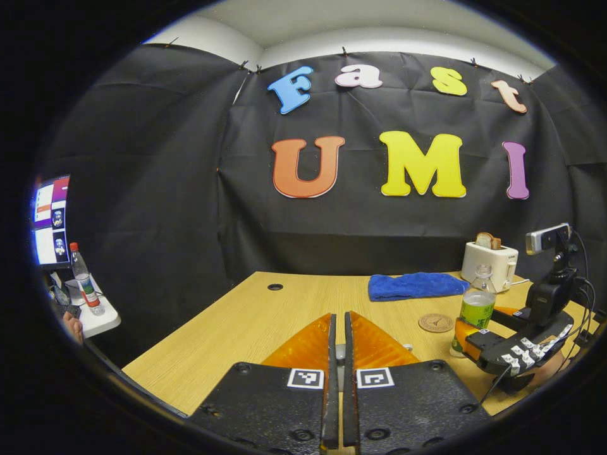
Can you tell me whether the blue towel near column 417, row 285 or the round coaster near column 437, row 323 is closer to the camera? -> the round coaster
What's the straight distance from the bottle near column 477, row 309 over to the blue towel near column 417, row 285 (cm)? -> 35 cm
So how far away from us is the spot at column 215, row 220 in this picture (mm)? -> 835 mm
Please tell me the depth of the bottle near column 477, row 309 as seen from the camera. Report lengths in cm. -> 17 cm
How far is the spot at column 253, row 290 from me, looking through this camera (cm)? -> 61 cm
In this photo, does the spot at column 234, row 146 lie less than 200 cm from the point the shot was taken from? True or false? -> true
